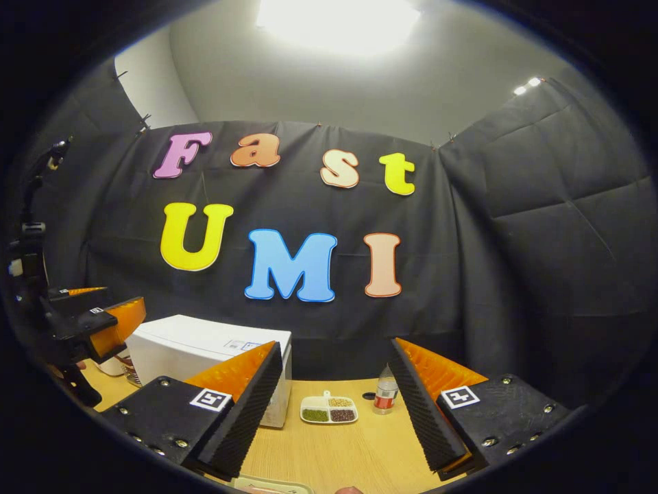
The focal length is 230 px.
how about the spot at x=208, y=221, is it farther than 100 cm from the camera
No
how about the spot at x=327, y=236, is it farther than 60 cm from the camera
Yes
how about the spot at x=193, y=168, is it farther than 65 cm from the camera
Yes
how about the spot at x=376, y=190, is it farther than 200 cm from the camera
No
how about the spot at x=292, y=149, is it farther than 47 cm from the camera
Yes
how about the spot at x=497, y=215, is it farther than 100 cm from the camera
No
